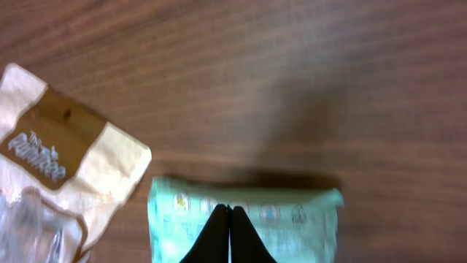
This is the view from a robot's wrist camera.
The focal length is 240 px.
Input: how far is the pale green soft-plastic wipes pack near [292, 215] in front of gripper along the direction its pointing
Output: ~34mm
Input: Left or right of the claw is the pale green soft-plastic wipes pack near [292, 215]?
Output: Right
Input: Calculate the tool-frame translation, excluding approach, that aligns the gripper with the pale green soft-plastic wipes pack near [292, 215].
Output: Right: 36mm, down: 32mm
